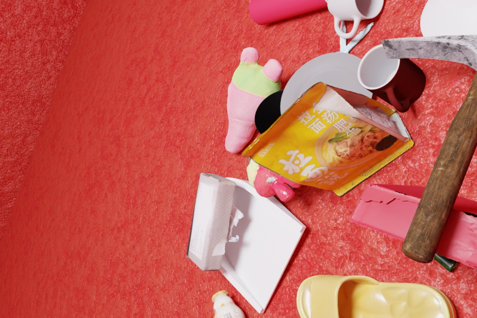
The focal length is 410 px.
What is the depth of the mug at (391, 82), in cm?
64.4
